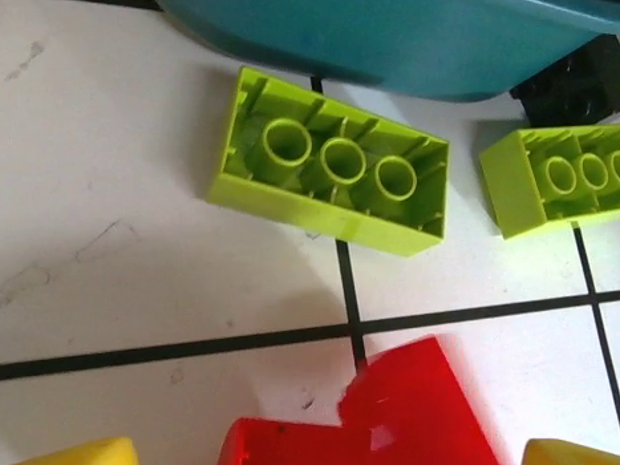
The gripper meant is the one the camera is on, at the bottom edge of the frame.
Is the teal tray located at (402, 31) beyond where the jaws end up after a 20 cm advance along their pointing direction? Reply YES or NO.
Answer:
NO
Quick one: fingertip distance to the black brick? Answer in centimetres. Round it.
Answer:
15 cm
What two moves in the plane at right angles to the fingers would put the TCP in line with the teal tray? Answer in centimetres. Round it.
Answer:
right by 2 cm, up by 7 cm
